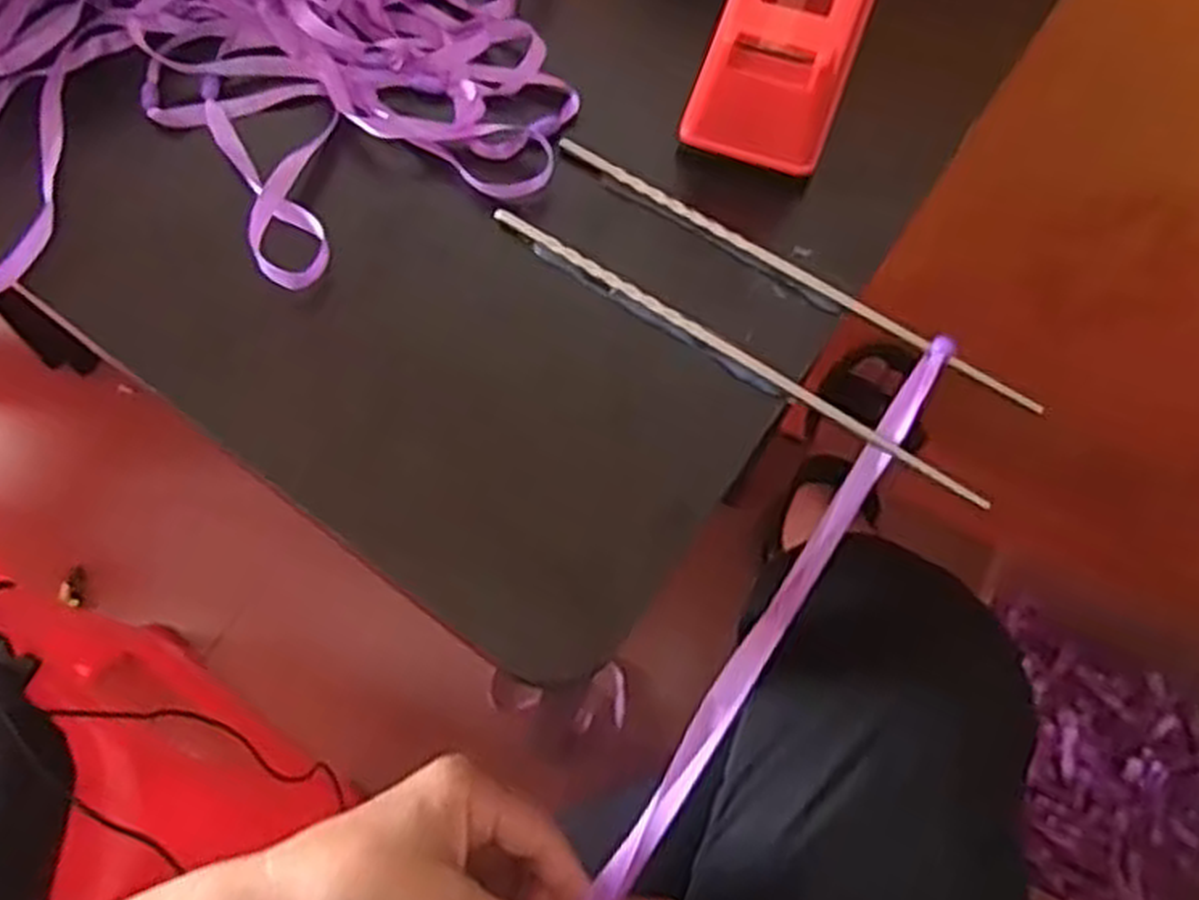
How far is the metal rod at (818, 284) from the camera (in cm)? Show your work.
Edge pixels: (559, 147), (1044, 414)
Actual span ≈ 23.2 cm
Span in pixels = √((1044 - 559)² + (414 - 147)²) = 554 px
Focal length ≈ 980 px
Distance = focal length · actual span / span in pixels = 980 · 23.2 / 554 = 41.0 cm
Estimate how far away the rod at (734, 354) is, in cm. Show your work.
Edge pixels: (493, 215), (987, 511)
Actual span ≈ 23.3 cm
Span in pixels = √((987 - 493)² + (511 - 215)²) = 576 px
Distance = focal length · actual span / span in pixels = 980 · 23.3 / 576 = 39.6 cm
